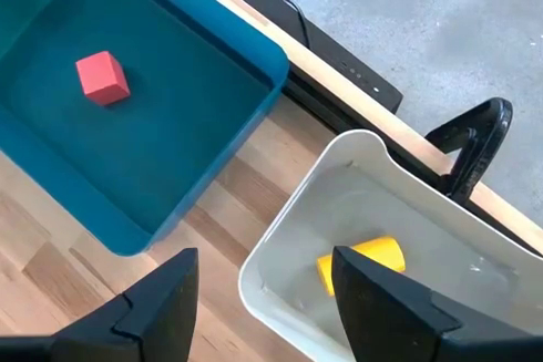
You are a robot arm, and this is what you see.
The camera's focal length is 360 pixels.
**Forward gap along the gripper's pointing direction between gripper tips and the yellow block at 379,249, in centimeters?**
About 14.7 cm

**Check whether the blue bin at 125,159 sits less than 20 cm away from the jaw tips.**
No

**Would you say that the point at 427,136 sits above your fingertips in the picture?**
Yes

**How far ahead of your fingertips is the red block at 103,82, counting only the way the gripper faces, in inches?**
About 8.6 in

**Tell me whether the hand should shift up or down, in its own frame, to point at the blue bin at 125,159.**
Down

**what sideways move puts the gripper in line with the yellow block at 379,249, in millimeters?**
Right: 99 mm

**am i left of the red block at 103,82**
No

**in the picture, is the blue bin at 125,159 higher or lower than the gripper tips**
Higher

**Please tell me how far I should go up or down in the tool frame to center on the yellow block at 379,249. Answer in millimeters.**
Down: 76 mm

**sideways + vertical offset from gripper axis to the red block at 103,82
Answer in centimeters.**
Left: 12.1 cm; up: 4.3 cm

